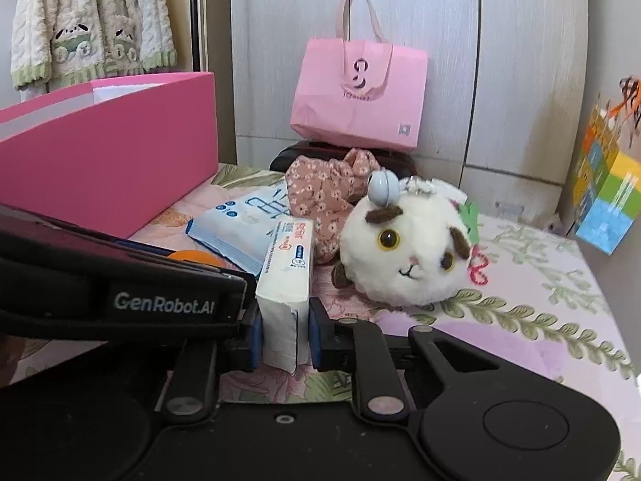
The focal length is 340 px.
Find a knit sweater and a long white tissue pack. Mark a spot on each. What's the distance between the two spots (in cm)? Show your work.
Knit sweater: at (91, 8), depth ≈ 73.4 cm
Long white tissue pack: at (284, 282), depth ≈ 13.3 cm
Offset across the image ≈ 88.5 cm
Depth offset = 73.4 - 13.3 = 60.1 cm
Total distance = √(offset across the image² + depth offset²) = √(88.5² + 60.1²) = 107.0 cm
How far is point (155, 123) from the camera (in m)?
0.26
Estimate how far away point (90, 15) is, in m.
0.74
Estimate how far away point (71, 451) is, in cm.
3.8
